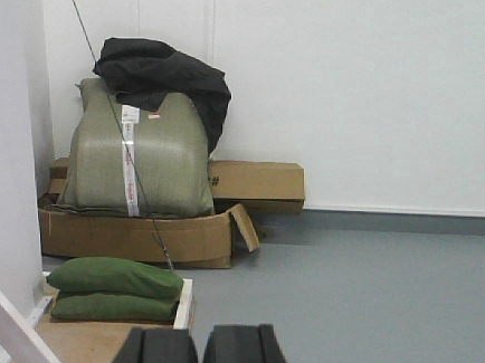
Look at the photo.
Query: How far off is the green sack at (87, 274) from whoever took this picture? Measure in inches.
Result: approx. 75.5 in
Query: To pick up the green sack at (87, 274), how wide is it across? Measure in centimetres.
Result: approx. 11.7 cm
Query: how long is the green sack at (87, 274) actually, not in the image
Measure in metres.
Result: approx. 0.453 m
